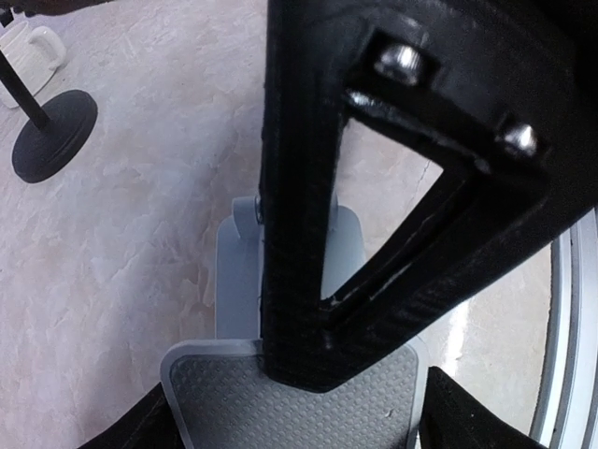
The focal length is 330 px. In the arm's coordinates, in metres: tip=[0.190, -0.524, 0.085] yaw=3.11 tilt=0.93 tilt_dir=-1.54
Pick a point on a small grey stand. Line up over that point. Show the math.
Small grey stand: at (227, 406)
Where the gripper would land: (303, 388)
Gap right in the image: about -0.016 m
Gap up in the image: about -0.005 m
Image right, in the arm's axes = (cos(yaw), sin(yaw)) = (cos(3.11), sin(3.11)) = (-1.000, 0.032)
Image up, in the arm's axes = (-sin(yaw), cos(yaw)) = (-0.032, -1.000)
Move = gap right * image right + gap up * image up = -0.016 * (-1.000, 0.032) + (-0.005) * (-0.032, -1.000) = (0.016, 0.004) m
New position = tip + move = (0.190, -0.524) + (0.016, 0.004) = (0.206, -0.520) m
Length of the move = sqrt(0.016^2 + 0.004^2) = 0.016 m
Lined up to begin with (within 0.02 m)? 0.016 < 0.02, so yes
